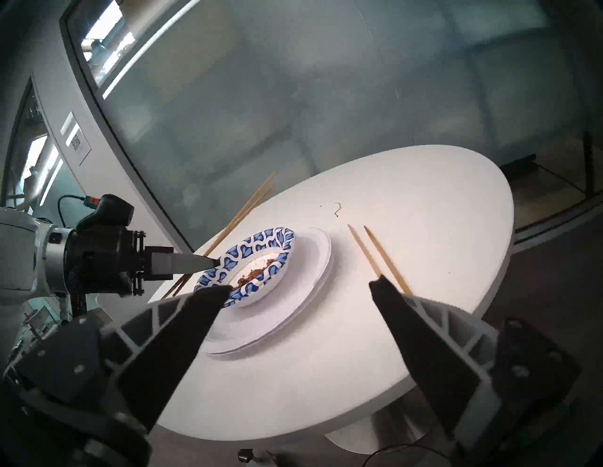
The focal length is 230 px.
Out of the spot at pixel (418, 336) and the spot at pixel (297, 239), which is closer in?
=> the spot at pixel (418, 336)
Taking 0.49 m as the threshold, is the spot at pixel (278, 98) beyond it from the camera? True or false?
=> true
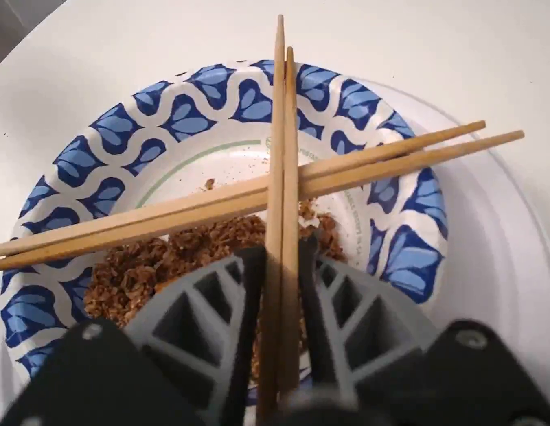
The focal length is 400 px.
Out of the spot at pixel (70, 352) and the spot at pixel (21, 280), which is closer in?
=> the spot at pixel (70, 352)
Taking 0.1 m as the threshold, is the spot at pixel (470, 117) beyond it from the camera? True or false?
=> true
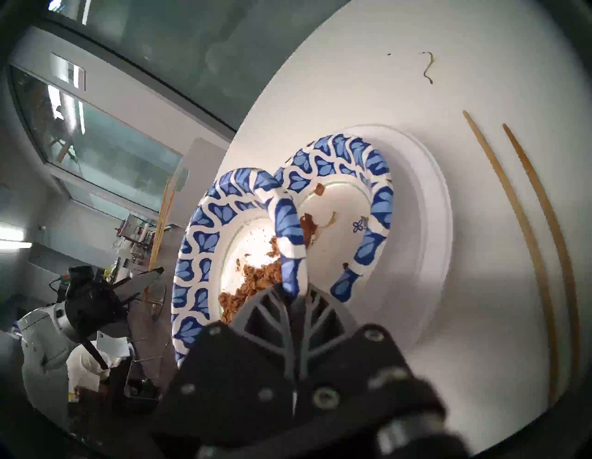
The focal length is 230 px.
Out of the spot at pixel (406, 429) and the spot at pixel (500, 102), which is closer in?
=> the spot at pixel (406, 429)
Taking 0.2 m as the threshold, is the spot at pixel (326, 74) beyond it from the camera? True or false?
=> true
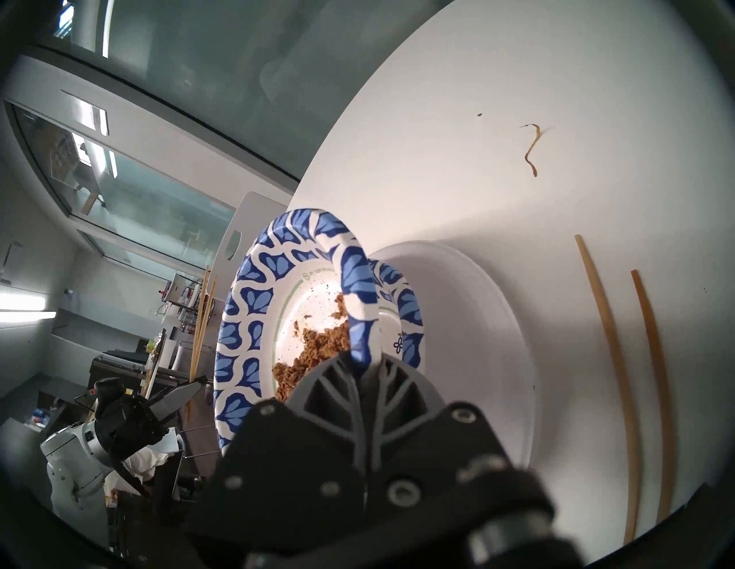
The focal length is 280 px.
Out of the spot at pixel (557, 327) and the spot at pixel (146, 218), which is closer in?
=> the spot at pixel (557, 327)
Taking 0.05 m as the threshold, is the spot at pixel (623, 405) beyond it from the camera? True or false?
=> true
